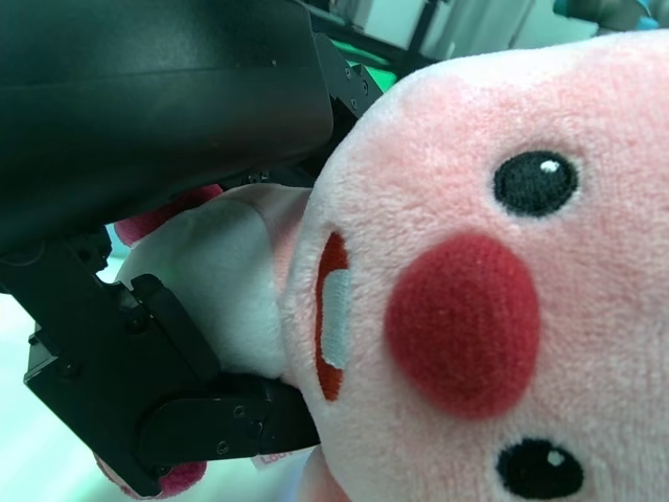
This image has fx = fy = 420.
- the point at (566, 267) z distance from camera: 5.5cm.
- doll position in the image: (471, 282)
